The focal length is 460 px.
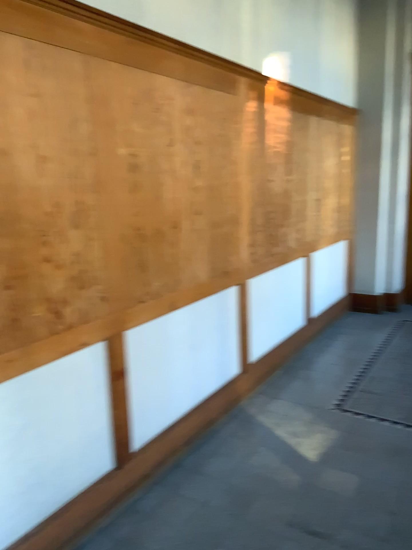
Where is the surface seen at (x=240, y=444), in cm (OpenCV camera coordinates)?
(21, 105, 274)

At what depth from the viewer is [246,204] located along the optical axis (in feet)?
10.3

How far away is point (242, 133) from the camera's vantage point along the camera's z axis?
3035 millimetres

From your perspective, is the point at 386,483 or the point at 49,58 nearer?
the point at 49,58

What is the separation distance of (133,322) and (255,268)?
1342 millimetres

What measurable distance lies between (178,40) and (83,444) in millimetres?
2027

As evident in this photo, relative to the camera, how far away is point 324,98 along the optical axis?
4.28 metres

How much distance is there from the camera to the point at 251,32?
3.09m

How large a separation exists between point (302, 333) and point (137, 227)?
2546 mm

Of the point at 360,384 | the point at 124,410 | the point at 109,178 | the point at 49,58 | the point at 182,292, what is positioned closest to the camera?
the point at 49,58

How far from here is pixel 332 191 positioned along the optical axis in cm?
470

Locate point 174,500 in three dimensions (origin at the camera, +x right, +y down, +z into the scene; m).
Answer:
(-0.16, 1.15, 2.27)

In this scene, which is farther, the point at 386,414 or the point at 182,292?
the point at 386,414

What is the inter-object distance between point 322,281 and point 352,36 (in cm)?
264

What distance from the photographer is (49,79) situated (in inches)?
67.8

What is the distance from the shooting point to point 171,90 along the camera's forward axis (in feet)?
7.78

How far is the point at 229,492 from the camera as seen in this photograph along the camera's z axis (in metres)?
2.32

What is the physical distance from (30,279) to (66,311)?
0.77 feet

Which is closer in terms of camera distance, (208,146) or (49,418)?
(49,418)

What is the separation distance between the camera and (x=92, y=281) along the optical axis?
6.56 ft

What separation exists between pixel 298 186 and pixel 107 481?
9.02ft

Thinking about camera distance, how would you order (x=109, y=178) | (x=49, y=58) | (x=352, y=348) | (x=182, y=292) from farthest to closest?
(x=352, y=348) → (x=182, y=292) → (x=109, y=178) → (x=49, y=58)

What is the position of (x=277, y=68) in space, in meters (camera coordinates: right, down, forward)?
(0.54, -1.50, 3.42)
